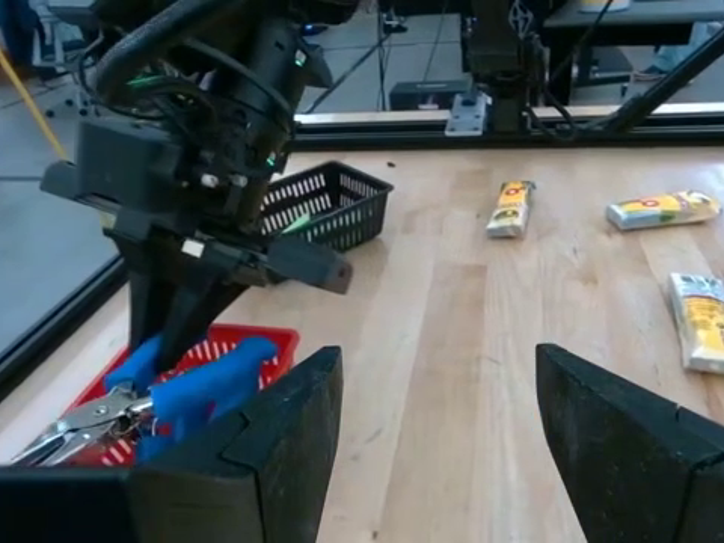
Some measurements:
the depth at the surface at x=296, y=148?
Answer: Approximately 29.0 in
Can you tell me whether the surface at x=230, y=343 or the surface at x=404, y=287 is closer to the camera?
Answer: The surface at x=230, y=343
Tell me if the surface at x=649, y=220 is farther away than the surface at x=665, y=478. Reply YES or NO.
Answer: YES
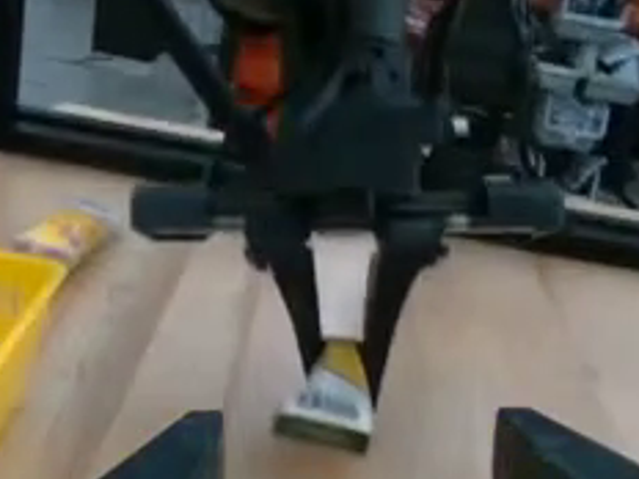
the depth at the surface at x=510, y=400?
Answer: Approximately 18.0 in
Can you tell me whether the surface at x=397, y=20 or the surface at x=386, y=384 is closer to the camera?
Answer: The surface at x=397, y=20
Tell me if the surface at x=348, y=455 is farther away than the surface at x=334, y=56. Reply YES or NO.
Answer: YES
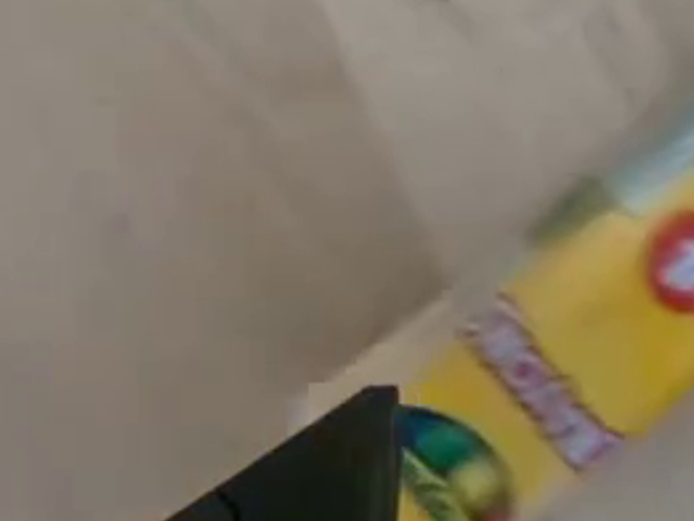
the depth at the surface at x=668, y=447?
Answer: Approximately 5.7 in
